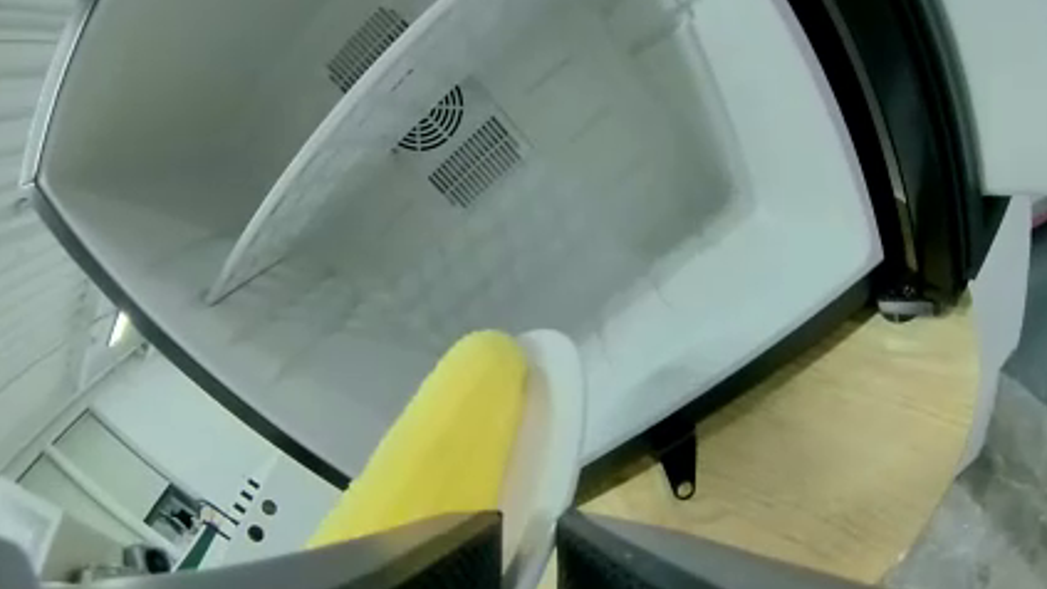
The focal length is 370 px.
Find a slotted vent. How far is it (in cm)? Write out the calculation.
Location: (491, 149)
Edge pixels: (442, 192), (511, 135)
Span in pixels = √((511 − 442)² + (192 − 135)²) = 89 px
True span ≈ 8.7 cm
Depth = focal length × true span ÷ span in pixels = 370 × 8.7 ÷ 89 = 36.2 cm
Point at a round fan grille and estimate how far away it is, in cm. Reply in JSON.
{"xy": [441, 124], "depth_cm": 31.5}
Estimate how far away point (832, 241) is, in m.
0.204
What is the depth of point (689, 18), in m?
0.176
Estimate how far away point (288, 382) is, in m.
0.242
